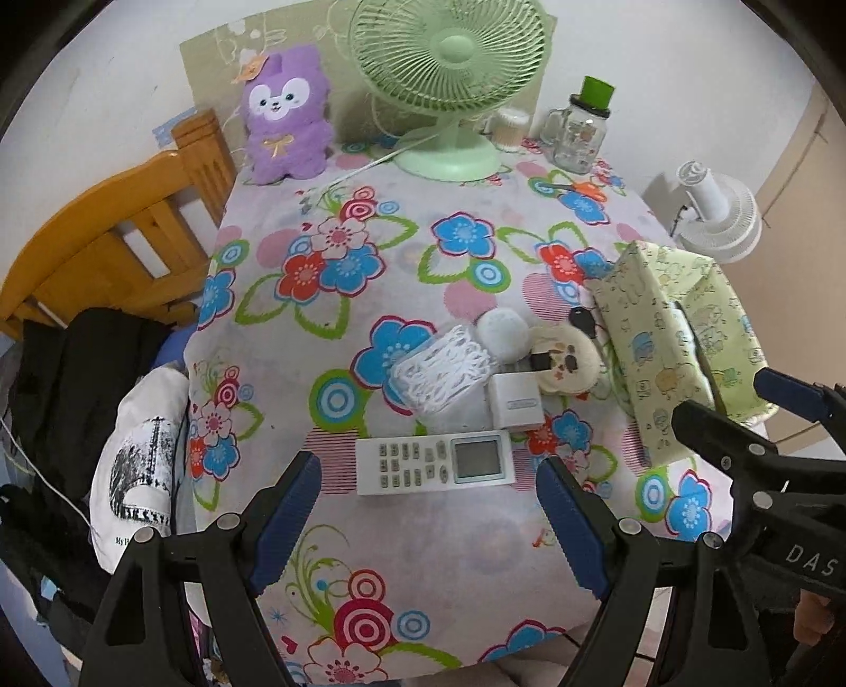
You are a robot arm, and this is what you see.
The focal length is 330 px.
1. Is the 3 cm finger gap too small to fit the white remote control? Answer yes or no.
Yes.
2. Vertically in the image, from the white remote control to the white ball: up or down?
up
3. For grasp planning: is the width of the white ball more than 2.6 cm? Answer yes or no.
Yes.
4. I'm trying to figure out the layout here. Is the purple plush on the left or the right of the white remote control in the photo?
left
